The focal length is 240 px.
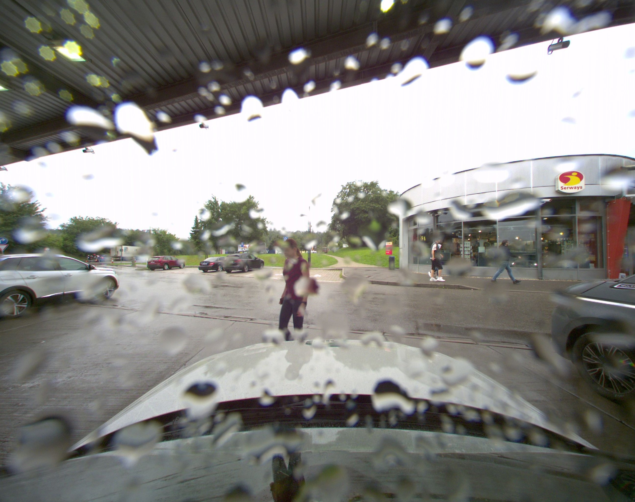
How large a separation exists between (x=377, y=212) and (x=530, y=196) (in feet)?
105

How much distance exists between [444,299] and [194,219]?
166ft

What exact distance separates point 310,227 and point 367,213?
25.8 meters

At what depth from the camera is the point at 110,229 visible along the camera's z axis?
196ft

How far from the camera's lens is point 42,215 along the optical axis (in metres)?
42.0

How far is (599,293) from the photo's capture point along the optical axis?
2.49 m

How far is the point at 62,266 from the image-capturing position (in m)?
6.79

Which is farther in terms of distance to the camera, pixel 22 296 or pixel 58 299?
pixel 58 299

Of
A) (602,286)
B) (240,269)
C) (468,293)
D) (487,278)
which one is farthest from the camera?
(240,269)

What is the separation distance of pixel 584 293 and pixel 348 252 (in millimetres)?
34904

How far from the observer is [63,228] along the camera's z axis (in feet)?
176

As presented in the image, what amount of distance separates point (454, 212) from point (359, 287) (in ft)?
28.2

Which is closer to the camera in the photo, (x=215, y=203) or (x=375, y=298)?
(x=375, y=298)

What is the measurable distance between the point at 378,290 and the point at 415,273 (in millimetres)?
6446

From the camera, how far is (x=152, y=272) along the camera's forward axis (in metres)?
23.1

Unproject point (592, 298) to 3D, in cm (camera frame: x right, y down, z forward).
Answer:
(287, 51, 253)

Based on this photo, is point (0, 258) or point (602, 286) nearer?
point (602, 286)

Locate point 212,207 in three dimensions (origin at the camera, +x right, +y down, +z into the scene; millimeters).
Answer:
(-24576, -9465, 53534)

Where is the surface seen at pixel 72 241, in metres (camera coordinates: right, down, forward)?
(-55.36, -1.79, 52.68)

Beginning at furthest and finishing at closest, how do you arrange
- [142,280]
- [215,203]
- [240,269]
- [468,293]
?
[215,203] > [240,269] > [142,280] > [468,293]

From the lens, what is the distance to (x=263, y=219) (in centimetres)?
5582

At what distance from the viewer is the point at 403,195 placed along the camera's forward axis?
54.3 ft

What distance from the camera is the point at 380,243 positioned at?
41813 mm
